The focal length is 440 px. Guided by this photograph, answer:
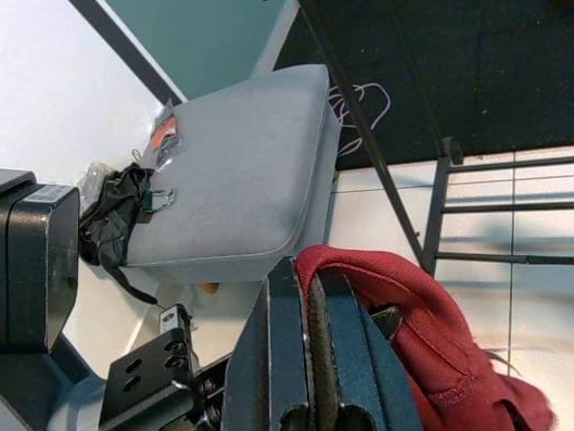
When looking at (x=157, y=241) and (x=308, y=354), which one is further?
(x=157, y=241)

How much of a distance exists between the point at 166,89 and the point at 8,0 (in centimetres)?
43.2

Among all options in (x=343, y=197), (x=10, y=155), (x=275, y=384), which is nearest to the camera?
(x=275, y=384)

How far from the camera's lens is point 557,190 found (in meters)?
0.925

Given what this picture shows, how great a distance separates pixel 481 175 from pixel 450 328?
1011mm

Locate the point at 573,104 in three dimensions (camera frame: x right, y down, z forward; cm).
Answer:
(63.7, -24.7, 99.5)

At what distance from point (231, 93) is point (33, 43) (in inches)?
17.82

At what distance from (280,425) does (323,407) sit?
1.0 cm

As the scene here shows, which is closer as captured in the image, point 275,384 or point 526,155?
point 275,384

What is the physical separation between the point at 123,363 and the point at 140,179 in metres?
0.892

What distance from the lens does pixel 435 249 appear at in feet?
2.753

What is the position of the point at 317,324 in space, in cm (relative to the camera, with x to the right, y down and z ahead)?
(0.6, 2.1, 8.5)

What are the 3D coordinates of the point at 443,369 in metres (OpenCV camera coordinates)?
(0.038, 0.037, 0.107)

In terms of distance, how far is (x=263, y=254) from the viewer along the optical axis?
80.9 cm

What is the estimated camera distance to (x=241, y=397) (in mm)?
71

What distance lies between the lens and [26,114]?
0.912 m

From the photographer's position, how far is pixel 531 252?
0.882m

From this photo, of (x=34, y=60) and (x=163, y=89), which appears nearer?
(x=34, y=60)

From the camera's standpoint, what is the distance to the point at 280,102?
0.950 meters

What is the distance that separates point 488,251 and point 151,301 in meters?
0.757

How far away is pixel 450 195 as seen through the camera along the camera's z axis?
3.371ft

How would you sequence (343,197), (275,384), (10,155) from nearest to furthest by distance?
(275,384) < (10,155) < (343,197)

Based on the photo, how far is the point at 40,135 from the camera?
93.5 centimetres
